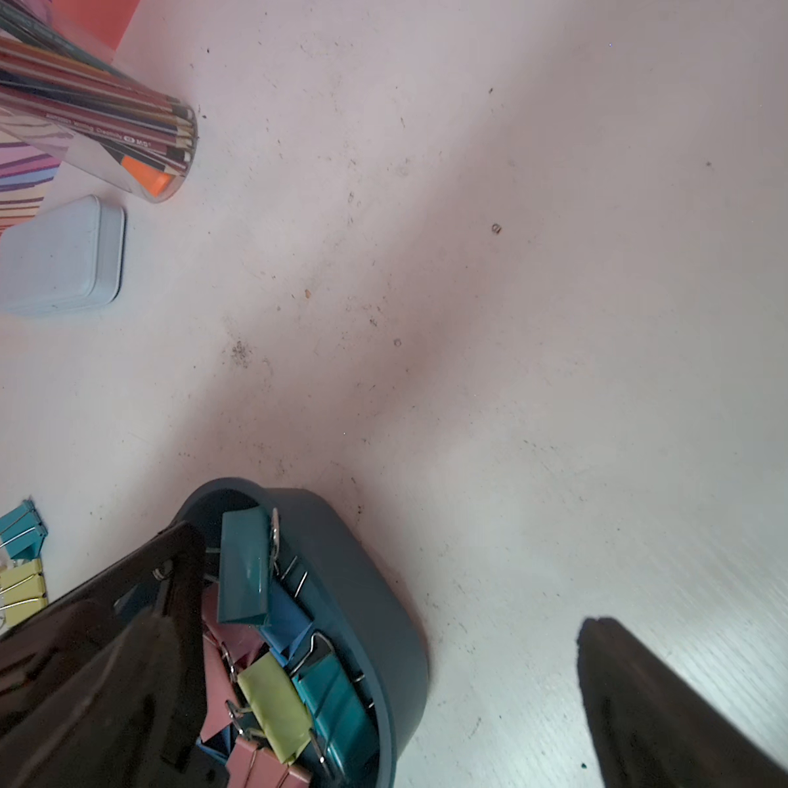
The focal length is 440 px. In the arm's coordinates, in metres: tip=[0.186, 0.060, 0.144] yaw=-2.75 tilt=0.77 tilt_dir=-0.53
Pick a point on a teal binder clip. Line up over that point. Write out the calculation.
Teal binder clip: pixel (243, 567)
Spot straight below the gripper: (533, 538)
Error right in the picture: about -0.125 m
Error up in the picture: about -0.014 m
Picture right, in the arm's axes = (cos(yaw), sin(yaw)) = (cos(-2.75), sin(-2.75)) = (-0.924, -0.382)
Picture up, in the arm's axes = (-sin(yaw), cos(yaw)) = (0.382, -0.924)
Move = error right * picture right + error up * picture up = -0.125 * (-0.924, -0.382) + (-0.014) * (0.382, -0.924) = (0.110, 0.061) m
Target = tip + move = (0.186, 0.060) + (0.110, 0.061) = (0.296, 0.121) m
Distance to move = sqrt(0.110^2 + 0.061^2) = 0.126 m
Lined up before moving (within 0.02 m)? 0.126 >= 0.02, so no
